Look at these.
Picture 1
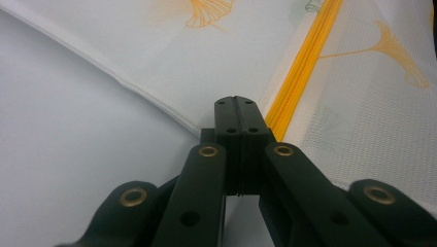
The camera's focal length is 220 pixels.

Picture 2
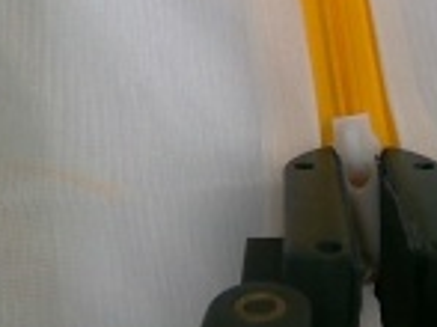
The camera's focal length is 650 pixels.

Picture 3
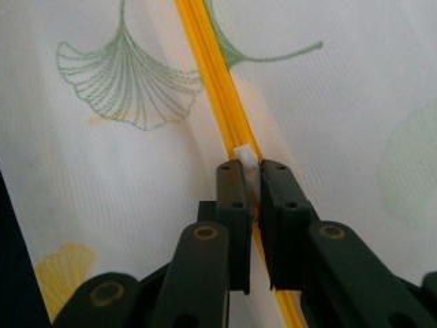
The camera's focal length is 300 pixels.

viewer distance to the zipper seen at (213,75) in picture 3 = 0.101m
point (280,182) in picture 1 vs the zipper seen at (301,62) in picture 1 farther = The zipper seen at (301,62) in picture 1
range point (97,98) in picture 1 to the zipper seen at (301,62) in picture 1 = 0.119m
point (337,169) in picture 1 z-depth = 0.104m
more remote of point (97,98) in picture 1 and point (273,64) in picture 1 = Point (273,64) in picture 1
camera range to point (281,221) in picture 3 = 0.072m
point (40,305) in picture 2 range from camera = 0.104m
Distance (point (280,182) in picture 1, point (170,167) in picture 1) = 0.052m
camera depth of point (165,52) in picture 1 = 0.131m
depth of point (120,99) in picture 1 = 0.115m
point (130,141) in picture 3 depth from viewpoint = 0.098m
